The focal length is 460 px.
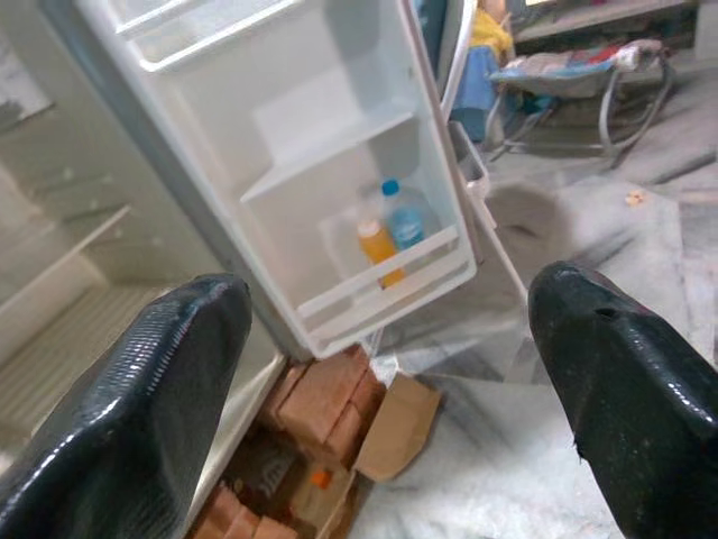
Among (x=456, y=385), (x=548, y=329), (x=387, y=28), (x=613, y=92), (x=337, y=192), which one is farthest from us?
(x=613, y=92)

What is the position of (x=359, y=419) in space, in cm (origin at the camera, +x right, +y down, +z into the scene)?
(-0.6, 31.4, 94.7)

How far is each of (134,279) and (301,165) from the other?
45.4cm

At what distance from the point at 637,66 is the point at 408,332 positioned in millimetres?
1104

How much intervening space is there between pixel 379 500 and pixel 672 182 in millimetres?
1175

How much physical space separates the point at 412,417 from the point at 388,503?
0.171 metres

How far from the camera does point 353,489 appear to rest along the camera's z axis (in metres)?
0.900

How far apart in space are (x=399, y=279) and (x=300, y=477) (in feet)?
1.649

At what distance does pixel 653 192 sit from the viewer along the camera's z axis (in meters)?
1.288

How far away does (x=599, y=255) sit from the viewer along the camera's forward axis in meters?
1.180

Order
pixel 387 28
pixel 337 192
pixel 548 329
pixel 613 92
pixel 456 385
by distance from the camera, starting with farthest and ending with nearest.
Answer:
pixel 613 92, pixel 456 385, pixel 337 192, pixel 387 28, pixel 548 329

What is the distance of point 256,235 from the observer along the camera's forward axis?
28.24 inches

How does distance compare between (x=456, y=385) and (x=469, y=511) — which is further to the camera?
(x=456, y=385)

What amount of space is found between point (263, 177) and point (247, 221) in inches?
2.81

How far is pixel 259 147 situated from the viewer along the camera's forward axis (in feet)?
2.273

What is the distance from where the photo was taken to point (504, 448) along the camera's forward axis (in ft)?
2.904

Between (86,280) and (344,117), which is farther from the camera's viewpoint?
(86,280)

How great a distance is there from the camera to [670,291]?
1017 millimetres

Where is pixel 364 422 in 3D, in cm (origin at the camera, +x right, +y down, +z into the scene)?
(0.4, 32.5, 96.0)

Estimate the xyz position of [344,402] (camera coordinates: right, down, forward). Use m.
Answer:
(-0.035, 0.270, 0.918)

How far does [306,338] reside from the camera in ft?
2.627

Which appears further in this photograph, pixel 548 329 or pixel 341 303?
pixel 341 303

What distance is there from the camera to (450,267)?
827 mm
